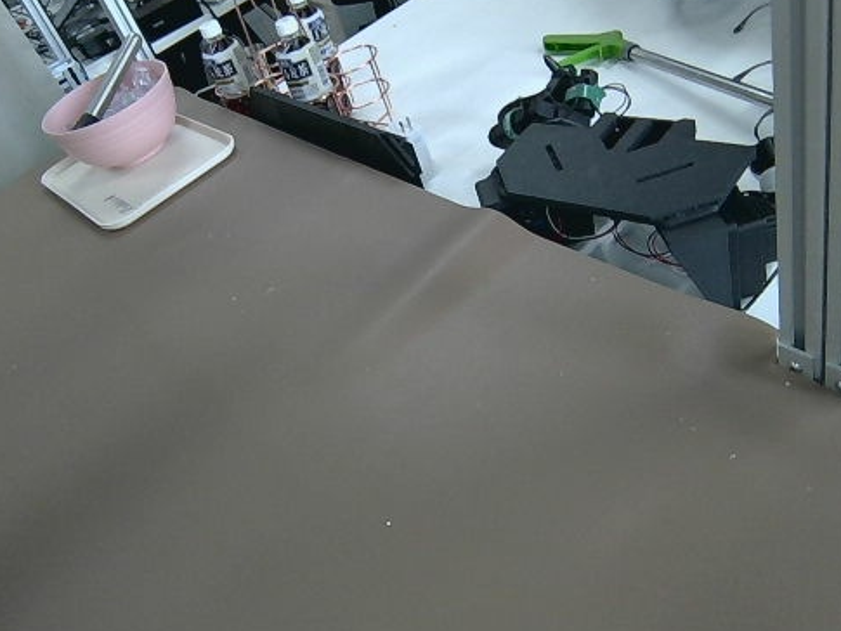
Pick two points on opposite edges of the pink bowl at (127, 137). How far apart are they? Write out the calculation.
Real size ≈ 17.0 cm
Edges: (58, 142), (174, 101)
Apparent size = sqrt((174 - 58)^2 + (142 - 101)^2) = 123 px
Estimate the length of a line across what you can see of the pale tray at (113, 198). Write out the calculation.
Real size ≈ 25.4 cm
Edges: (68, 203), (233, 140)
Apparent size = sqrt((233 - 68)^2 + (203 - 140)^2) = 177 px
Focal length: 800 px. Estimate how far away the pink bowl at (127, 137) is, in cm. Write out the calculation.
Distance = focal length * real size / apparent size = 800 * 17.0 / 123 = 110.6 cm
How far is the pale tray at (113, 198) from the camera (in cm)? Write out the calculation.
Distance = focal length * real size / apparent size = 800 * 25.4 / 177 = 114.8 cm
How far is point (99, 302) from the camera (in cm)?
93.1
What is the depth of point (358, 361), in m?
0.72
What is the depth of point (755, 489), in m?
0.51
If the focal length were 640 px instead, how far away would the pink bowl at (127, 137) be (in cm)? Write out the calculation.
Distance = focal length * real size / apparent size = 640 * 17.0 / 123 = 88.5 cm
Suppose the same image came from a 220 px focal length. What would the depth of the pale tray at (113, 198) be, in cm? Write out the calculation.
Distance = focal length * real size / apparent size = 220 * 25.4 / 177 = 31.6 cm
